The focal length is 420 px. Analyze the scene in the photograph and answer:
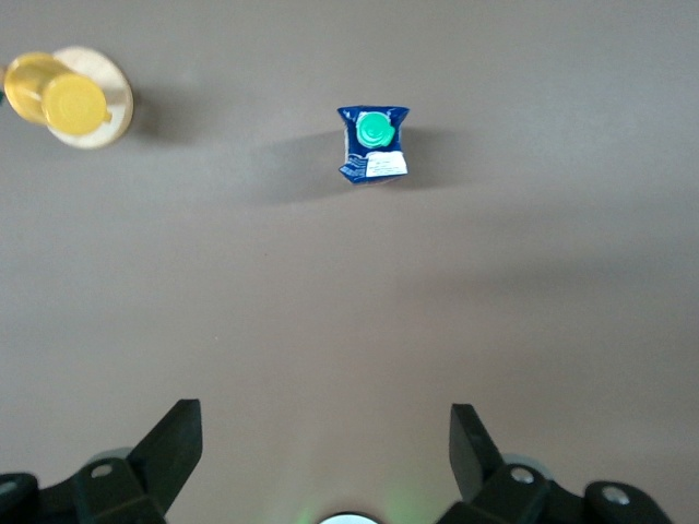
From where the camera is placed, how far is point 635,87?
566mm

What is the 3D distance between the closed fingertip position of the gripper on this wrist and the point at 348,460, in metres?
0.58

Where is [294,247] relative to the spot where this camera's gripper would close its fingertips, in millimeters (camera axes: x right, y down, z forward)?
(-75, -91, 456)

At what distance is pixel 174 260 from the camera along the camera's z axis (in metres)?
0.63

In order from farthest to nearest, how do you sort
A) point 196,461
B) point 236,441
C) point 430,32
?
point 236,441 > point 430,32 > point 196,461

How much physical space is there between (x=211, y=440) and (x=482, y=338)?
464 millimetres

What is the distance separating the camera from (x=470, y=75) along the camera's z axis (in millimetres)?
568

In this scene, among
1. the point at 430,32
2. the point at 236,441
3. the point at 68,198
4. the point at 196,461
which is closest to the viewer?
the point at 196,461

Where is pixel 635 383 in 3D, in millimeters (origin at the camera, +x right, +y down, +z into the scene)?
(438, 182, 651)

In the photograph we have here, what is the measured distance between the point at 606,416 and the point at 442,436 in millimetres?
259

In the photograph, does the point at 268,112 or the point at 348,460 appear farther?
the point at 348,460

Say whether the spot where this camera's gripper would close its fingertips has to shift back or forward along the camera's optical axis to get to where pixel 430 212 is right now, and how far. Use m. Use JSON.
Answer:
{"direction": "forward", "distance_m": 0.442}

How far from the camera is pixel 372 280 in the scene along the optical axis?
628 millimetres

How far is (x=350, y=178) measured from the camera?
40.9 cm

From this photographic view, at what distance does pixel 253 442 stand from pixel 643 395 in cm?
62.2

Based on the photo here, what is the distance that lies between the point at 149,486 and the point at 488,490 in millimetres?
92

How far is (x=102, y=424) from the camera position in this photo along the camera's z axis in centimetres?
68.7

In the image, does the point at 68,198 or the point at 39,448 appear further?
the point at 39,448

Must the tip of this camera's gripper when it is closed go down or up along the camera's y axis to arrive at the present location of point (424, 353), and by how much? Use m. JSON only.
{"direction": "down", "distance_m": 0.070}

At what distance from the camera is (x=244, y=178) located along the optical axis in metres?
0.60

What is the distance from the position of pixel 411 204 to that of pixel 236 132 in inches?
10.44

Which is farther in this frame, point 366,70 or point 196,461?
point 366,70

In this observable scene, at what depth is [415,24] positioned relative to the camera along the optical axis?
55.7 cm

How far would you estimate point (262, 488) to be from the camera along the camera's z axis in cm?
70.5

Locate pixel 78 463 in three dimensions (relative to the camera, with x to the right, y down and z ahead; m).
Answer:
(-0.460, 0.330, 0.702)

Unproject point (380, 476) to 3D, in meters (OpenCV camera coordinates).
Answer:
(0.046, 0.346, 0.694)

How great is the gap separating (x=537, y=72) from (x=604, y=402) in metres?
0.50
